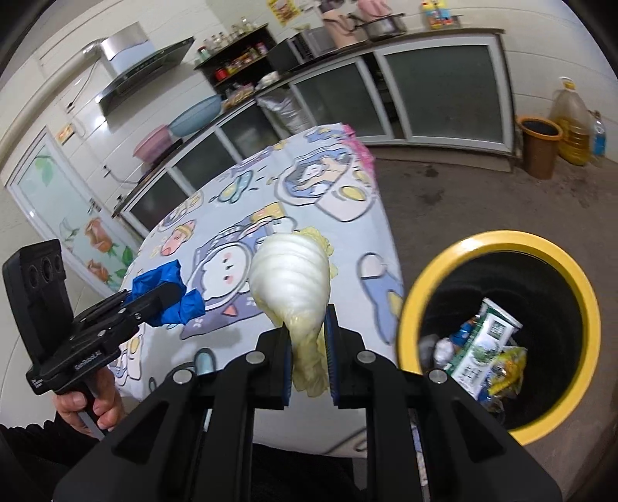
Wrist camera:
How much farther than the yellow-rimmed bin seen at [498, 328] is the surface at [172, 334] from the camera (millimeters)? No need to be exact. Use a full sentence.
In this image, the surface at [172, 334] is behind the yellow-rimmed bin seen at [498, 328] by roughly 66 mm.
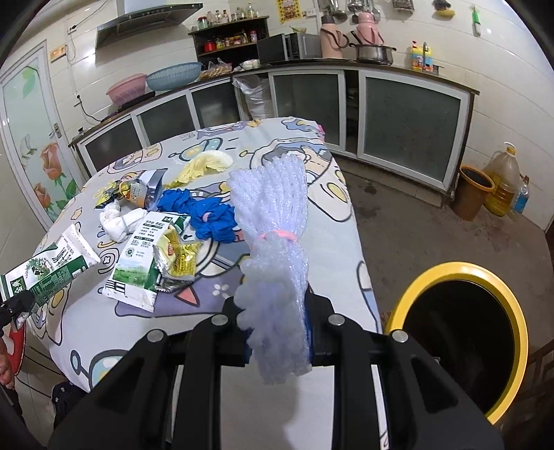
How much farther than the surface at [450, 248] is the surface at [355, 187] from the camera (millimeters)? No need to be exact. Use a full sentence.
In this image, the surface at [355, 187] is behind the surface at [450, 248] by roughly 441 mm.
